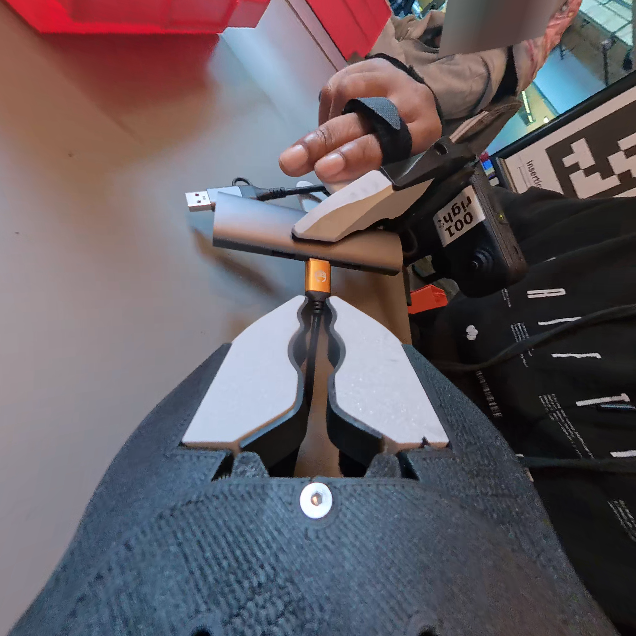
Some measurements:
For the surface at (578,84) versus the surface at (148,147), the deeper object is the surface at (578,84).
The surface at (5,467) sits 8.7 cm from the camera.
The z-distance from the camera to the surface at (511,236) is 19.7 cm.
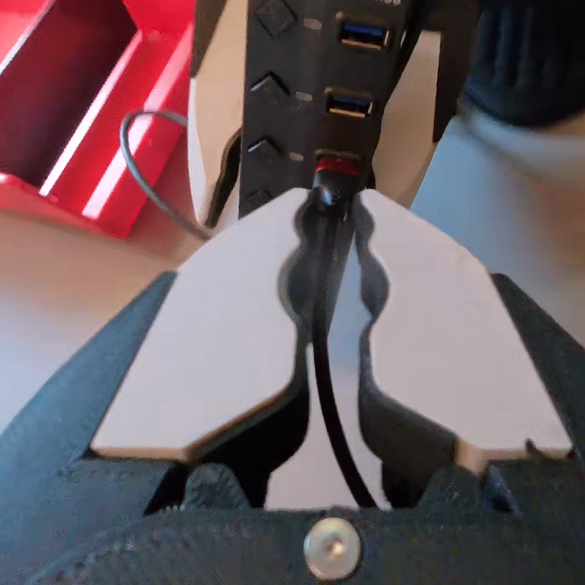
For the surface at (467,121) versus the surface at (489,495), the deeper object is the surface at (467,121).
The surface at (518,139) sits 29.7 cm from the camera.
The z-distance from the camera to the surface at (248,292) is 9.2 cm.
